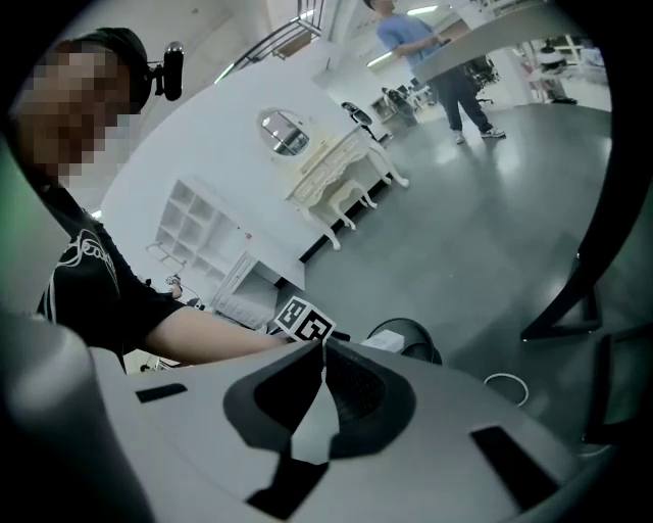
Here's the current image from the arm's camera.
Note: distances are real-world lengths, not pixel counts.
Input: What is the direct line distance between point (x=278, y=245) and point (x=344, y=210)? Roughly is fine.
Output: 94 centimeters
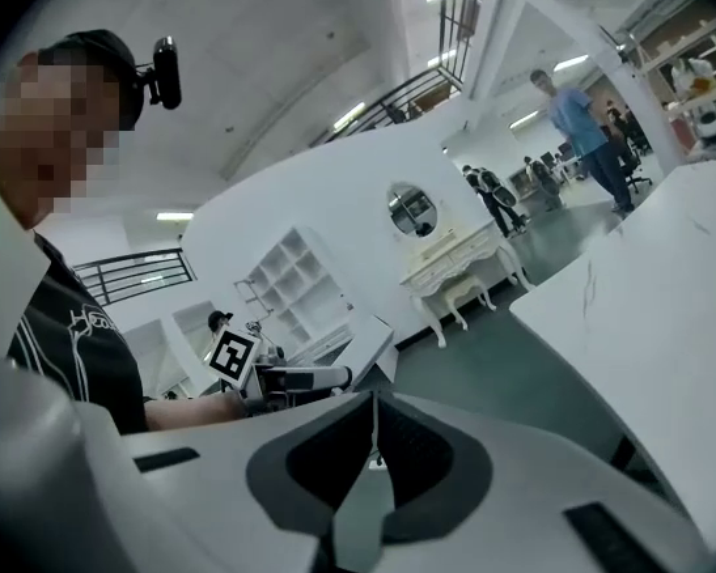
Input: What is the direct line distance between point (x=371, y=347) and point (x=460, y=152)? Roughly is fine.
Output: 532 centimeters
